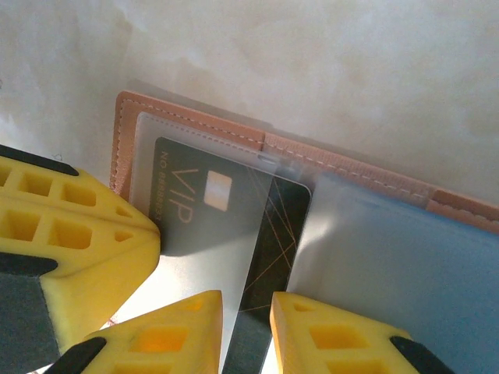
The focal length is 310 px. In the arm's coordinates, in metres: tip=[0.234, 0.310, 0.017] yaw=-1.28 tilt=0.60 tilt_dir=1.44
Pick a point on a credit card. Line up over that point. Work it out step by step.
Credit card: pixel (277, 234)
Spot straight below the gripper: (255, 302)
Offset right in the picture ~ 0.006 m
Offset up in the picture ~ 0.023 m
Picture right, in the arm's axes = (cos(yaw), sin(yaw)) = (cos(-1.28), sin(-1.28)) = (0.287, -0.958)
Picture up, in the arm's axes = (-sin(yaw), cos(yaw)) = (0.958, 0.287)
Move = offset right * picture right + offset up * picture up = 0.006 * (0.287, -0.958) + 0.023 * (0.958, 0.287) = (0.024, 0.001) m
Goal = tip + move = (0.234, 0.310) + (0.024, 0.001) = (0.258, 0.311) m
Length of the move = sqrt(0.024**2 + 0.001**2) = 0.024 m
Lined up already (within 0.02 m)? 0.024 >= 0.02, so no
